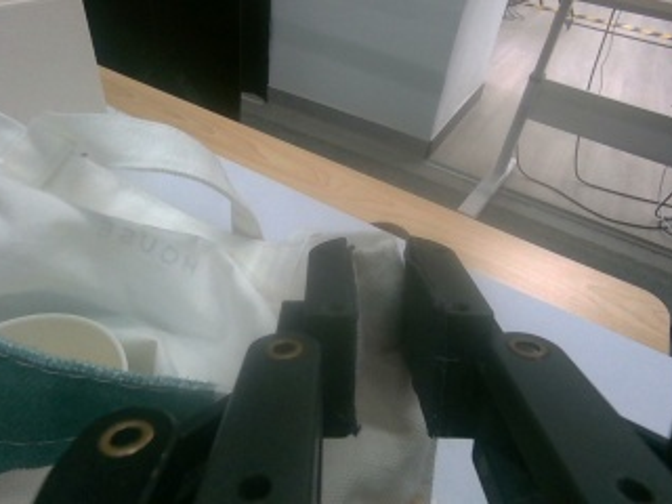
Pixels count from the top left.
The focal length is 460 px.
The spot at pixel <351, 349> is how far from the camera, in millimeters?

75 millimeters.

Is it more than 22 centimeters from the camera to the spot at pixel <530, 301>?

Yep.

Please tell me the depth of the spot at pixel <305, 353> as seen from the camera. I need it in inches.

2.6 inches.

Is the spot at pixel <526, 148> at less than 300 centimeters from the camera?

Yep.

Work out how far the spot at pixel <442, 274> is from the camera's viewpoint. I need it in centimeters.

8.7 centimeters.

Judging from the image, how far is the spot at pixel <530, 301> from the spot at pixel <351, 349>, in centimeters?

32.6 centimeters.

